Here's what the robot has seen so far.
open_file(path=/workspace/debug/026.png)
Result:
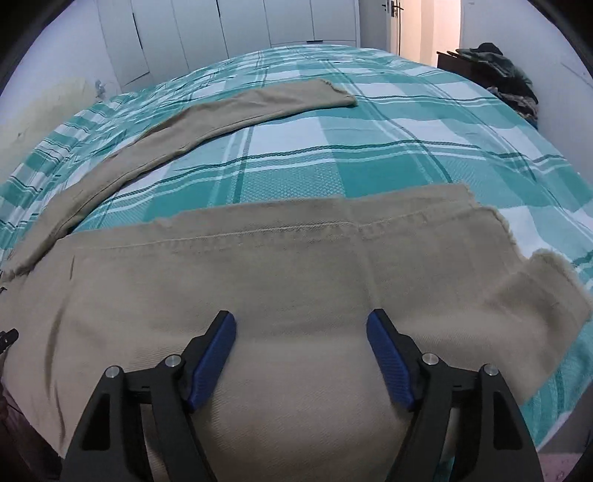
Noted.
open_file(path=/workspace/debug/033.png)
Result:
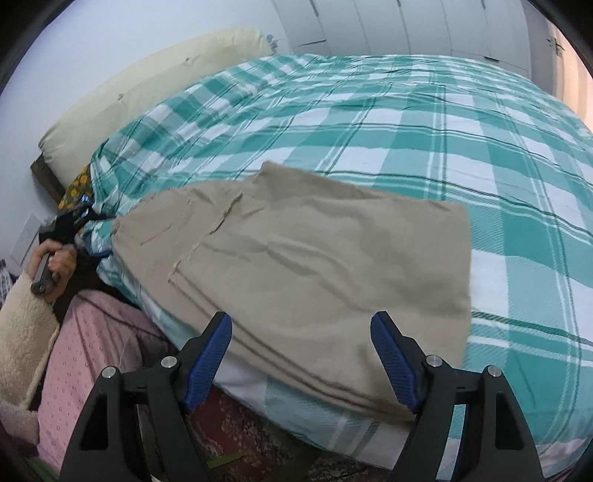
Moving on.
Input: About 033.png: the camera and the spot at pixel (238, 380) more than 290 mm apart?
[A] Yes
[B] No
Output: [B]
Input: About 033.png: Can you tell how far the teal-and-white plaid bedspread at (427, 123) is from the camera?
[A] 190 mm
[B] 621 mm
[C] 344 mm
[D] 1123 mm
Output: [C]
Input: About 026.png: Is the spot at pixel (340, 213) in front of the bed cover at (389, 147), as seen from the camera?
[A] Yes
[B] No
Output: [A]
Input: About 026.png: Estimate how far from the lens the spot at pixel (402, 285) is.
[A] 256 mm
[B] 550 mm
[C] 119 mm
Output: [C]
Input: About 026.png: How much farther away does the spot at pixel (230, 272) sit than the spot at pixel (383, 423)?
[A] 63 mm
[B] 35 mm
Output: [A]
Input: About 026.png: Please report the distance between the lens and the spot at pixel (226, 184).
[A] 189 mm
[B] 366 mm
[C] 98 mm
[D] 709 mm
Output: [A]
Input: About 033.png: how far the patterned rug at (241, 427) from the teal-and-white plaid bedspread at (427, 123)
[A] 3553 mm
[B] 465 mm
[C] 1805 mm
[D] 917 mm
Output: [D]
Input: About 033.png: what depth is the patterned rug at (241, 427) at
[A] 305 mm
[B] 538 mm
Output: [B]
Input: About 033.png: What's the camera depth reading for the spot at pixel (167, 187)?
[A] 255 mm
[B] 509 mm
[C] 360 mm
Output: [B]
